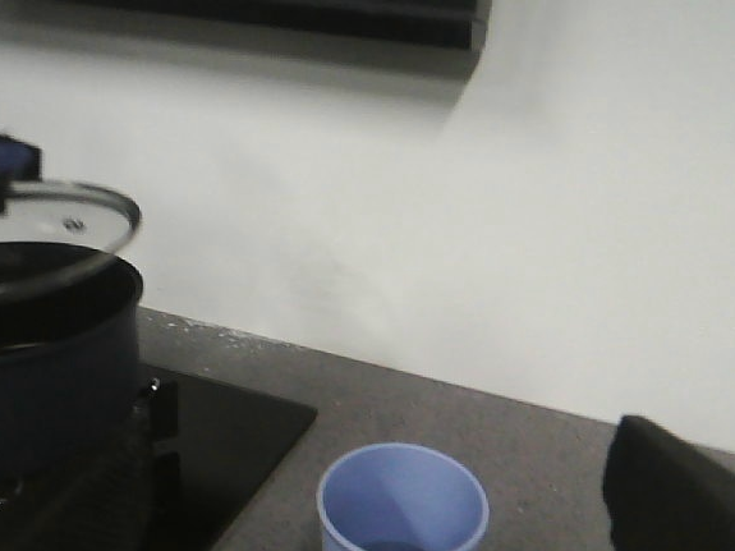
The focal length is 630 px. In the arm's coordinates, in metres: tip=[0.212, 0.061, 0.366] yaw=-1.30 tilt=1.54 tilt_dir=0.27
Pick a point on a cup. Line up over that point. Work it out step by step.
Cup: pixel (403, 510)
Where the gripper would land: below the image
Offset right in the image ≈ 0.032 m
Offset up in the image ≈ 0.186 m
Image right, in the arm's axes = (cos(yaw), sin(yaw)) = (cos(-1.30), sin(-1.30)) = (0.267, -0.964)
Image up, in the arm's axes = (-sin(yaw), cos(yaw)) = (0.964, 0.267)
Move = offset right × image right + offset up × image up = 0.032 × (0.267, -0.964) + 0.186 × (0.964, 0.267) = (0.188, 0.019) m
Goal = tip + move = (0.212, 0.061) + (0.188, 0.019) = (0.400, 0.080) m
Distance to move = √(0.188² + 0.019²) = 0.189 m
Already lined up (within 0.02 m)? 0.189 ≥ 0.02, so no
